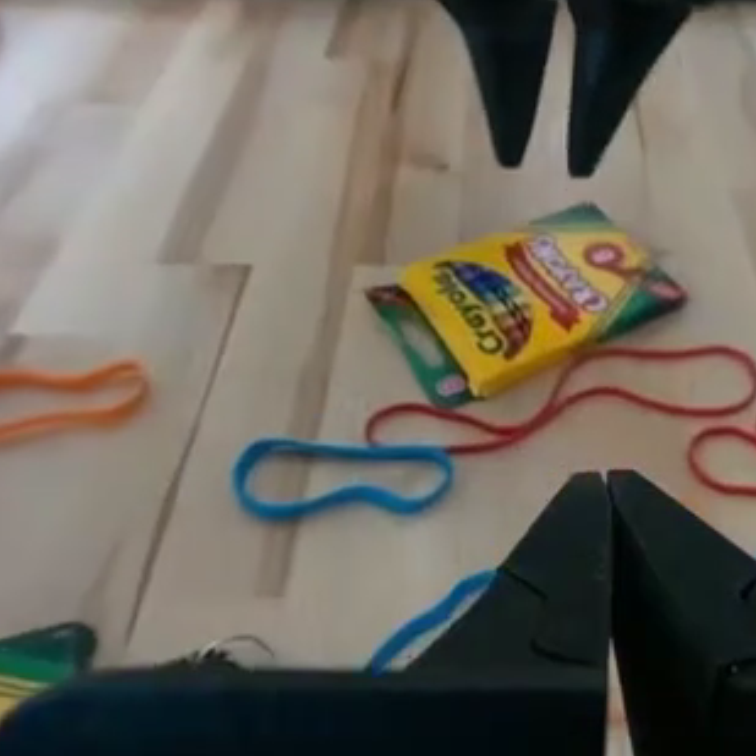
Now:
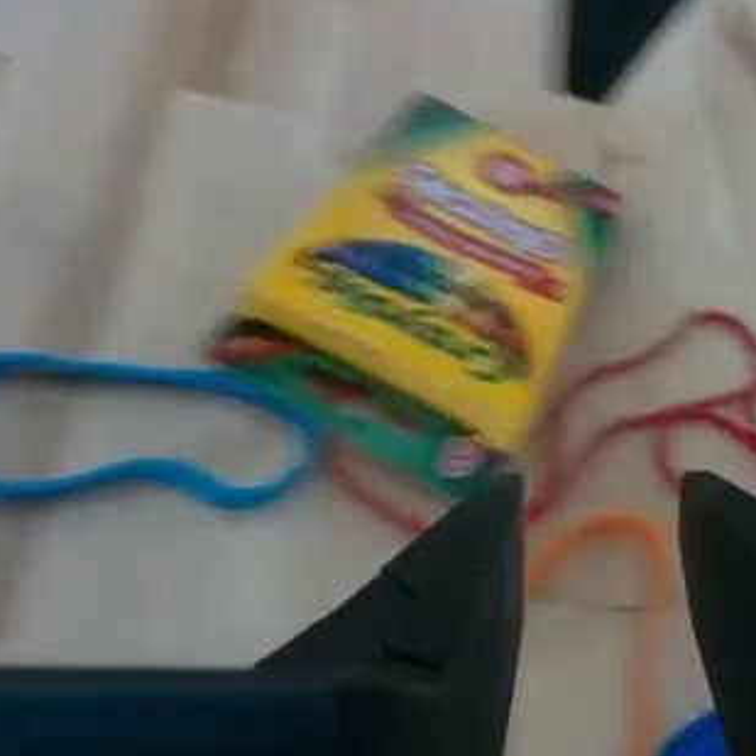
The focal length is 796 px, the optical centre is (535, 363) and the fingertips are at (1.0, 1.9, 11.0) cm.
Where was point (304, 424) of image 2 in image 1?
[444, 461]
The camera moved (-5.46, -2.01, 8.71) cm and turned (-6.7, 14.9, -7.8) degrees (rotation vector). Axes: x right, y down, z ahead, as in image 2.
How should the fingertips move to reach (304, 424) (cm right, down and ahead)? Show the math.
Match in image 1: (444, 461)
Lens distortion: small
With the camera's turn undone = (444, 461) rotated by (6.7, -14.9, 7.8) degrees = (217, 342)
Disparity in x = 217 - 304 = -87 px
Pixels from centre = 217 - 535 = -318 px
Depth = (focal length · move right - pixels from centre · move ahead) / disparity = (796 · (-5.46) - (-318) · 8.71) / (-87) = (-4346.16 - (-2769.78)) / (-87) = -1576.38 / (-87) = 18.1 cm
Right of the camera = (x - centre x) · depth / focal length = (304 - 535) · 18.1 / 796 = -5.3 cm
Down from the camera = (y - centre y) · depth / focal length = (424 - 363) · 18.1 / 796 = 1.4 cm
From the fingertips = (right, down, depth) - fingertips = (-5.3, 1.4, 18.1) - (1.0, 1.9, 11.0) = (-6.3, -0.5, 7.1) cm
Is that point where the fingertips would close? no
